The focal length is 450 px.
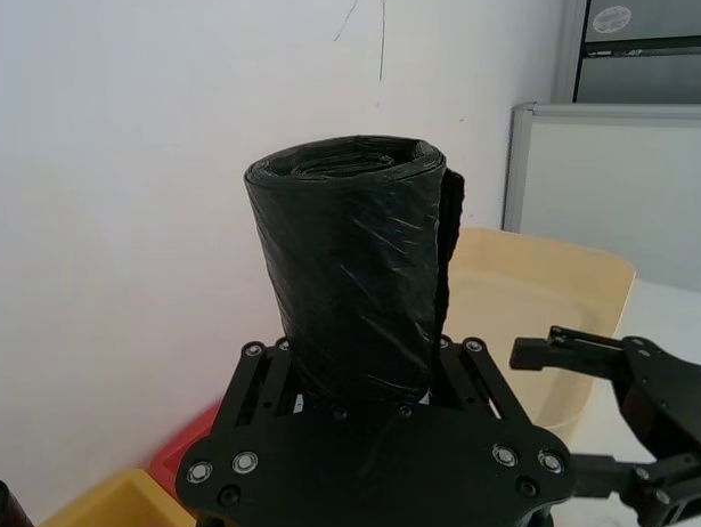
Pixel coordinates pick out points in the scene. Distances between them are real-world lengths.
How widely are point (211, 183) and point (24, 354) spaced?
16.2 centimetres

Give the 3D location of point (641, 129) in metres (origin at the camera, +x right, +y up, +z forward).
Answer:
(0.487, 0.224, 0.745)

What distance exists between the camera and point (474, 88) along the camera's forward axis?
2.234 ft

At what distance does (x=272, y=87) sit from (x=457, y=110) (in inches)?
14.55

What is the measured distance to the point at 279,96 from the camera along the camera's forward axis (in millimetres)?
371

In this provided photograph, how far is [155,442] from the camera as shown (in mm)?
346

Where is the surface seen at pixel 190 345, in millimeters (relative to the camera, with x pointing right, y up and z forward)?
(-127, -65, 356)

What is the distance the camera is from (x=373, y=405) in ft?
0.42

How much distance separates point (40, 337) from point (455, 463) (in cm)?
25.7

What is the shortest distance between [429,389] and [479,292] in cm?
56.5

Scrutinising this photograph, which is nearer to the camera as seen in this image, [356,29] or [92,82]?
[92,82]

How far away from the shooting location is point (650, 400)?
0.676 ft

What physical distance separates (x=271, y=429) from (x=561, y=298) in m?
0.63

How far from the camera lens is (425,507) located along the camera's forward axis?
4.01 inches

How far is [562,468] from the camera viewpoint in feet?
0.34

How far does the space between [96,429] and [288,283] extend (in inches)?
10.34

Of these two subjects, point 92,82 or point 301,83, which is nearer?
point 92,82

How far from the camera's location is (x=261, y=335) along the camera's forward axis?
42.3cm

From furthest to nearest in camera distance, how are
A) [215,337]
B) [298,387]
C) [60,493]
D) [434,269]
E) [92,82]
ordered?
[215,337] → [60,493] → [92,82] → [298,387] → [434,269]

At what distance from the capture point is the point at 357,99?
0.46 meters

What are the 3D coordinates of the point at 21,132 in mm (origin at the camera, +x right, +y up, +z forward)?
(-172, 68, 231)

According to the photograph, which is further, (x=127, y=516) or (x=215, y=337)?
(x=215, y=337)

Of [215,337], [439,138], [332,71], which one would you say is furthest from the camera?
[439,138]
